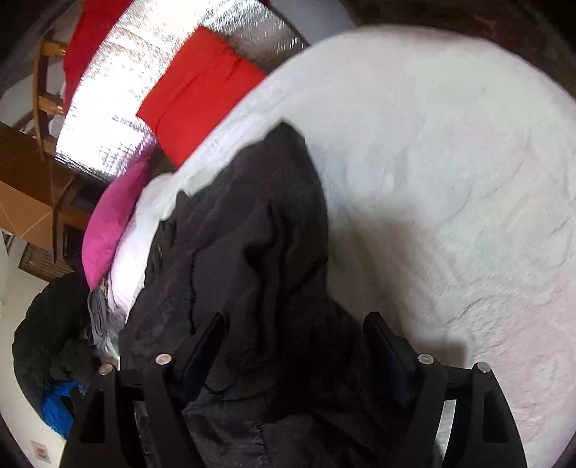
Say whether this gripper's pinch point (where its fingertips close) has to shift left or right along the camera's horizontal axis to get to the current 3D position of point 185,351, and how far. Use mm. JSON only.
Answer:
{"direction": "left", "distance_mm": 44}

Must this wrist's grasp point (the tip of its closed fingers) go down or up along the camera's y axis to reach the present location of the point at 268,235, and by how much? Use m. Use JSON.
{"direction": "up", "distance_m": 0.046}

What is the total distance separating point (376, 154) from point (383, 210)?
1.91 inches

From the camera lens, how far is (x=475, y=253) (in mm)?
88

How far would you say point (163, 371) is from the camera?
6.1cm

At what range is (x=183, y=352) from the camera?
0.076 meters

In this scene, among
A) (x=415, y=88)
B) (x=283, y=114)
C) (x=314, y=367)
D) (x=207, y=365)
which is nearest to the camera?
(x=207, y=365)

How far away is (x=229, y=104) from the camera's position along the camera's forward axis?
1.547 feet

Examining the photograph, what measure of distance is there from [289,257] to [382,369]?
2.94 inches

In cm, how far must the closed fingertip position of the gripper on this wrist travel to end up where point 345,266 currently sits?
4.4

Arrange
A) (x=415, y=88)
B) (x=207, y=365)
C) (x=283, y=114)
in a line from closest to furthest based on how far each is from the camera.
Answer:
(x=207, y=365)
(x=415, y=88)
(x=283, y=114)

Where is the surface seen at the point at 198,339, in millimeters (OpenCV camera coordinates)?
(-41, 37, 85)

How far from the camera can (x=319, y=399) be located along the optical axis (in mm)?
101

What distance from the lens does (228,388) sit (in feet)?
0.340

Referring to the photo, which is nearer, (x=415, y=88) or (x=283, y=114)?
(x=415, y=88)

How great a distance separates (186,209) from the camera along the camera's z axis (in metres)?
0.305

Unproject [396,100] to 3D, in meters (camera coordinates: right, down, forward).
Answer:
(0.094, -0.137, 0.148)

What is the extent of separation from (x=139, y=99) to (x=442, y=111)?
91.7 centimetres

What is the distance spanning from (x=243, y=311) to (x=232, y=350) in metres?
0.023

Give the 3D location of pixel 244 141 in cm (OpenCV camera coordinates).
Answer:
(-6.9, -16.2, 28.9)

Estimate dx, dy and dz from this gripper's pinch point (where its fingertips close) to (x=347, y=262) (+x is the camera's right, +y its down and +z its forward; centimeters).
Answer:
(3.4, -3.1, 0.8)

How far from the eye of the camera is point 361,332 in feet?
0.371

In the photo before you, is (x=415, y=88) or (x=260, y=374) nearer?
(x=260, y=374)

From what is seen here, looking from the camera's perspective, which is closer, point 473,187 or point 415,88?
point 473,187

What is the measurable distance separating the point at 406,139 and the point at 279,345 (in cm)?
16.2

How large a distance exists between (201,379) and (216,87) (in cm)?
65.6

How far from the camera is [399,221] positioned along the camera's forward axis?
123 millimetres
